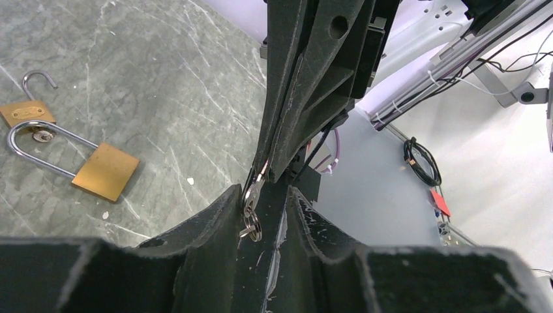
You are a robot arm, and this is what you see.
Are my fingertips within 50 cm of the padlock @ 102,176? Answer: yes
